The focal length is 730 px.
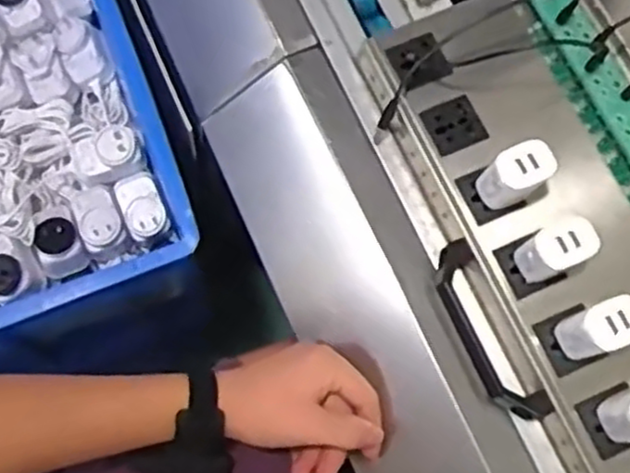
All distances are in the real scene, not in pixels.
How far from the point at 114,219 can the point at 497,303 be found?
1.188ft

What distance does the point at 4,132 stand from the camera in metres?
0.73

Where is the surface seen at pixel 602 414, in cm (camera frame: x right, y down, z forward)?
(19.5, 12.0, 51.6)

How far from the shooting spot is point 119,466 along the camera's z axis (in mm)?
547

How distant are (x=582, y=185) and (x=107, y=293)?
415 millimetres

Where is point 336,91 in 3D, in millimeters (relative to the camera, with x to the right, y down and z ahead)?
(16, -119, 593)

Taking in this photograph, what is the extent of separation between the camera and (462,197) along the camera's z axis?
0.56m

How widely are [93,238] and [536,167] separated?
40.1 centimetres

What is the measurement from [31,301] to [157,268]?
0.363 ft

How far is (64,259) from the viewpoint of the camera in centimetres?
68.0

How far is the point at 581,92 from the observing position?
60.0 cm

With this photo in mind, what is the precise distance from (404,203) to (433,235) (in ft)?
0.11

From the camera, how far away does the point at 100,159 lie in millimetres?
680

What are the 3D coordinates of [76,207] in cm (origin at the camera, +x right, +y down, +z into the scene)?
(-23.1, -2.9, 69.0)

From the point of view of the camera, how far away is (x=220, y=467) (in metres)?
0.56

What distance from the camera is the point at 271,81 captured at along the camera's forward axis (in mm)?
620

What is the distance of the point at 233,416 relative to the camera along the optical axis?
52.6 cm
